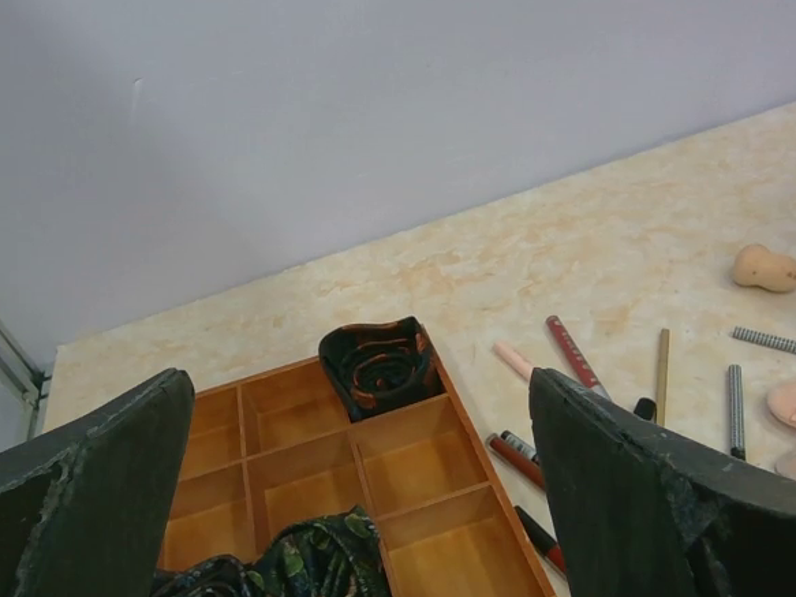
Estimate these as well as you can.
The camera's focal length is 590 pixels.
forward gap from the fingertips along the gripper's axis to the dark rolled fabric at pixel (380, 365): 20.9 cm
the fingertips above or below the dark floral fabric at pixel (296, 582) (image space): above
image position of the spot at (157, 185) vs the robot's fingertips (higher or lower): higher
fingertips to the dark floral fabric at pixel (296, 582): 24.6 cm
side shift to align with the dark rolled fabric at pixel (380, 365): 1.9 cm to the right
